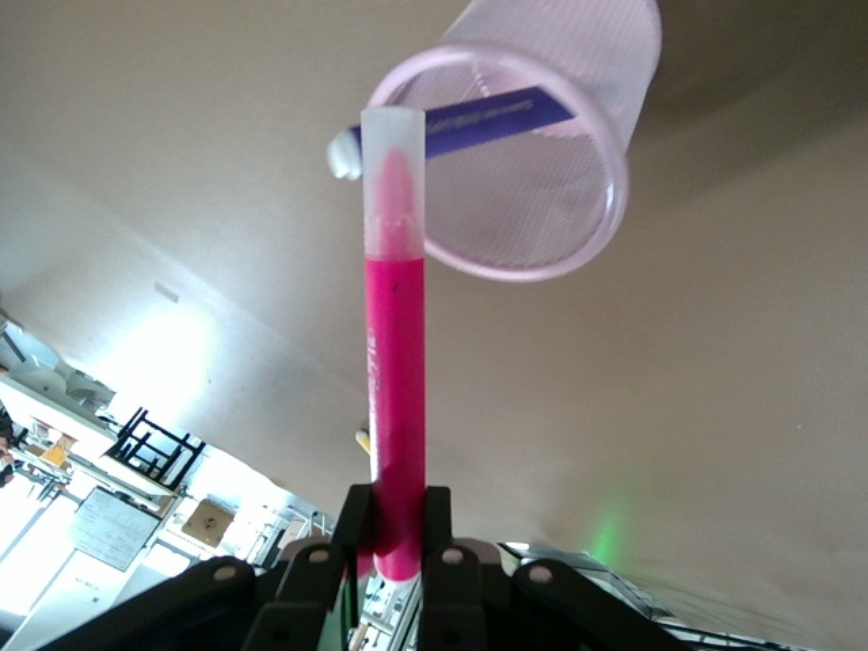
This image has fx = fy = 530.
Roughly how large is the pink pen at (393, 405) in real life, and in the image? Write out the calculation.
True span ≈ 12.4 cm
Endpoints: (392, 107), (394, 581)
Span in the image = sqrt((394 - 392)^2 + (581 - 107)^2) = 474 px
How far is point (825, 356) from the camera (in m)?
0.288
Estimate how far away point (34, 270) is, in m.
0.702
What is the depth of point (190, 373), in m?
0.798
